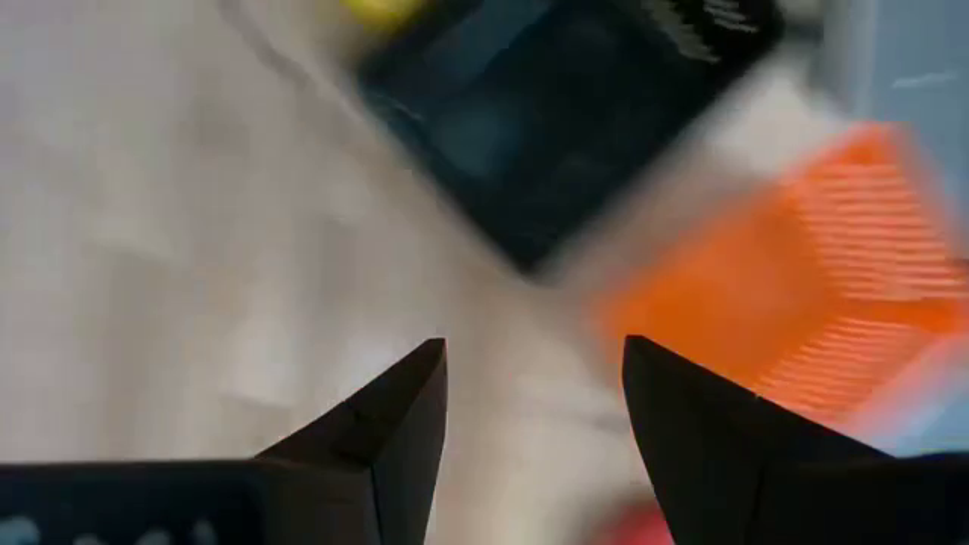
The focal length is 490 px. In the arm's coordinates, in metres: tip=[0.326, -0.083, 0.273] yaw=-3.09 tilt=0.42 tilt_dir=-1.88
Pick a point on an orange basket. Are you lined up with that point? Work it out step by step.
Orange basket: at (806, 295)
Going straight down, the gripper lands at: (452, 306)
Offset right in the picture: about 0.315 m
Offset up in the picture: about 0.008 m
Picture right, in the arm's axes = (cos(yaw), sin(yaw)) = (cos(-3.09), sin(-3.09)) = (-0.999, -0.052)
Picture up, in the arm's axes = (-sin(yaw), cos(yaw)) = (0.052, -0.999)
Move = offset right * picture right + offset up * picture up = 0.315 * (-0.999, -0.052) + 0.008 * (0.052, -0.999) = (-0.314, -0.024) m
New position = tip + move = (0.326, -0.083) + (-0.314, -0.024) = (0.012, -0.107) m
Distance to move = sqrt((-0.314)^2 + (-0.024)^2) = 0.315 m
Lined up (within 0.02 m)? 0.315 >= 0.02, so no
